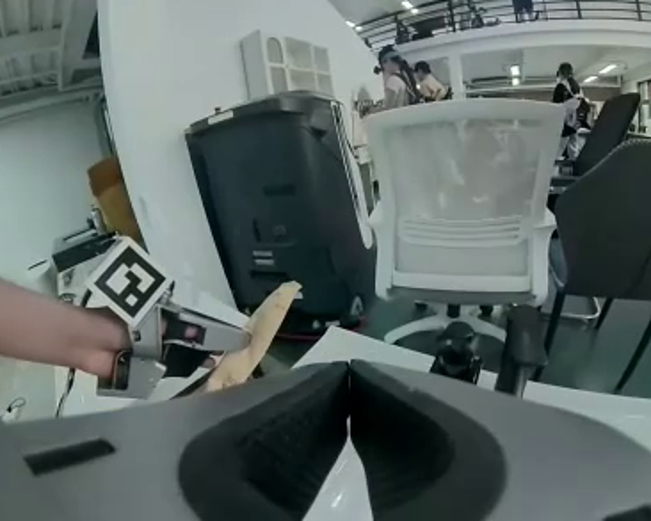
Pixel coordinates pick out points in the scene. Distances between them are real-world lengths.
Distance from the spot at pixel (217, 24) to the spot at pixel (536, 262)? 102.7 inches
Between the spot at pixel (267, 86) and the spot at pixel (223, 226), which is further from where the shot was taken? the spot at pixel (267, 86)
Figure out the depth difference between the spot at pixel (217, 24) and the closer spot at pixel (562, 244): 44.3 inches
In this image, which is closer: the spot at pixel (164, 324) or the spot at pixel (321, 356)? the spot at pixel (164, 324)
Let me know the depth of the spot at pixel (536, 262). 23.1 inches
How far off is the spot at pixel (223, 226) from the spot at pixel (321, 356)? 32.9 inches
